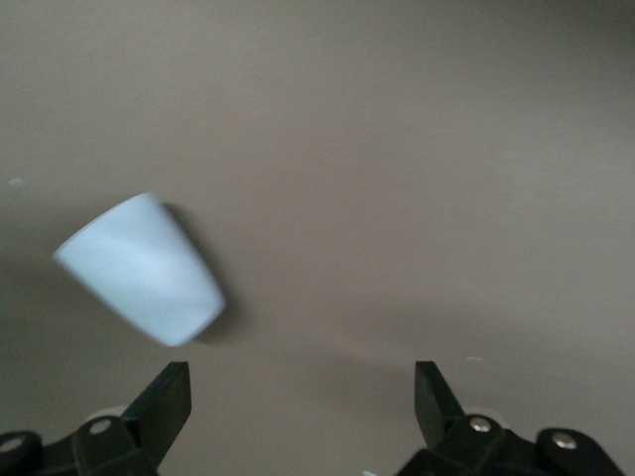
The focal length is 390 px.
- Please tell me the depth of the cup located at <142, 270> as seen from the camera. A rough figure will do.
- 0.30 metres
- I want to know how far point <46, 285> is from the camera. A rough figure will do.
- 0.34 metres
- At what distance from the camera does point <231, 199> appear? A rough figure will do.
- 0.33 metres
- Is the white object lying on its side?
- Yes, it is
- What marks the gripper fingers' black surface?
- Round silver screw heads
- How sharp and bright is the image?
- The image is dim and somewhat blurry.
